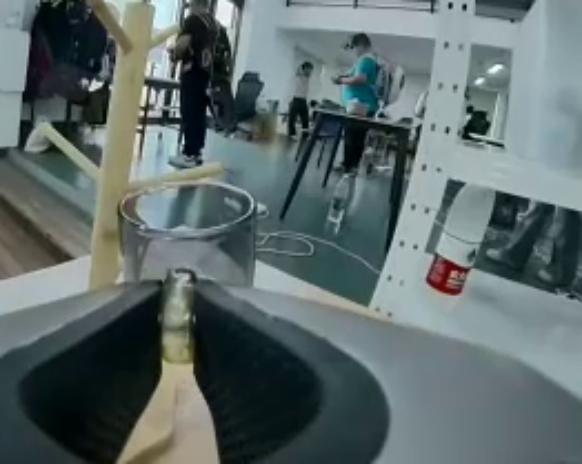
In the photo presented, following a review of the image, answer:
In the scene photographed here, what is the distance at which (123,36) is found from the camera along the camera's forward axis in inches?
5.94

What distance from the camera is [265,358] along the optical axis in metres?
0.09

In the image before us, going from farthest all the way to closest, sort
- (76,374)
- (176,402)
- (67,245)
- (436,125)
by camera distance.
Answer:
(67,245), (436,125), (176,402), (76,374)

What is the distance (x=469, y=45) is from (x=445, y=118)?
0.361ft

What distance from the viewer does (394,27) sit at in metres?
5.09

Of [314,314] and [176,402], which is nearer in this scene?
[314,314]

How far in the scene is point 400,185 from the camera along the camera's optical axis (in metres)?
1.99

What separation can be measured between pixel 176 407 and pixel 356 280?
144.7 centimetres

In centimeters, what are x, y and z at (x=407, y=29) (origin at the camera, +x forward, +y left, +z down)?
(503.8, -213.7, -312.9)

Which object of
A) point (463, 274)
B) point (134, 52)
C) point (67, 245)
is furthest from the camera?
point (67, 245)

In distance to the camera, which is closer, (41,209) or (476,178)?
(476,178)

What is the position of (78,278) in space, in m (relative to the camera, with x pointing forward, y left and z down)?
(0.419, 0.284, 0.082)

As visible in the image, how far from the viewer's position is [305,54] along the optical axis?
560.4 centimetres

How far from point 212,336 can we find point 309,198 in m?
2.67

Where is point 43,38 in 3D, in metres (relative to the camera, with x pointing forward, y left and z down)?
(1.924, 2.004, -1.523)

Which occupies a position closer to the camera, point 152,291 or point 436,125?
point 152,291

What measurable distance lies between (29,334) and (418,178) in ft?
1.72

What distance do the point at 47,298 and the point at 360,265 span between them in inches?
64.11

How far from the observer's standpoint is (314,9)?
521.2cm

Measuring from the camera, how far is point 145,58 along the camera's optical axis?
173 millimetres

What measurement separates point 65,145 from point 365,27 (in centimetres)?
623.1

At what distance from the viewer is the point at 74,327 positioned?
73mm

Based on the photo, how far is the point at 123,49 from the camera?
0.16 metres
